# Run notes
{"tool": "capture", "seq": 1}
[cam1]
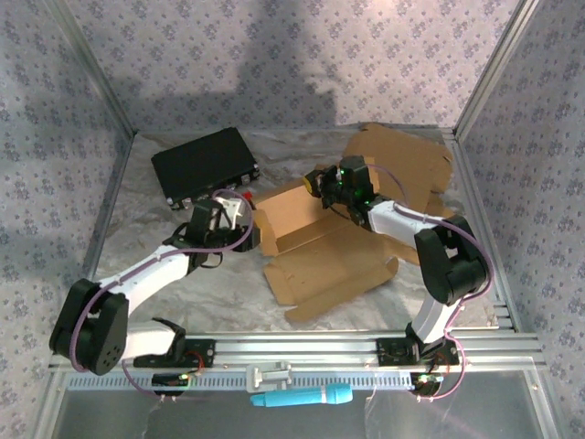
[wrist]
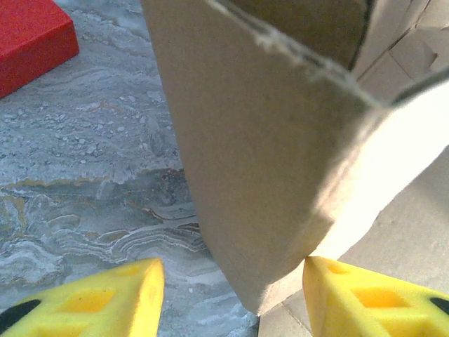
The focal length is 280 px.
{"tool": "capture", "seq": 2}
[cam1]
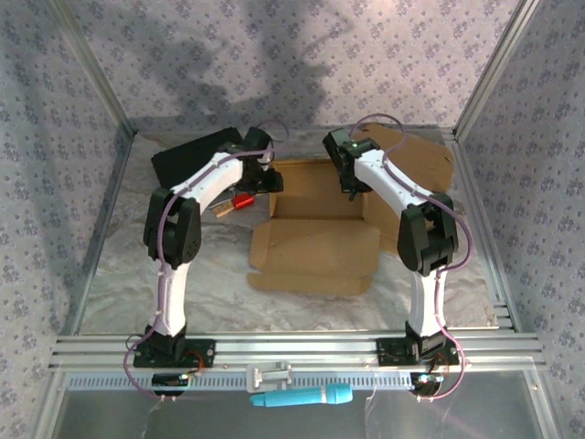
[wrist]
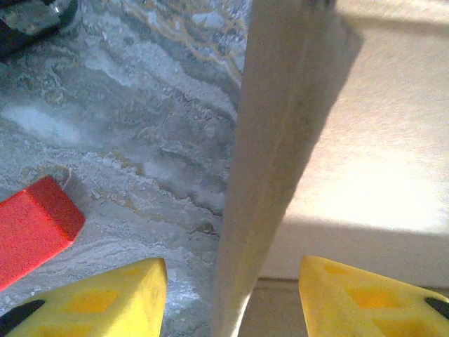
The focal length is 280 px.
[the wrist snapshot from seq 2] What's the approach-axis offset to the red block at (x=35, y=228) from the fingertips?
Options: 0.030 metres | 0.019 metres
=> 0.019 metres
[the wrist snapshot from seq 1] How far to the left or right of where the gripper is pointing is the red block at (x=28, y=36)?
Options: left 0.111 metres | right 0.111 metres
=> left 0.111 metres
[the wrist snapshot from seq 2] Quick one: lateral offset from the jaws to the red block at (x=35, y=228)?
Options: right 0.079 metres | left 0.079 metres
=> left 0.079 metres
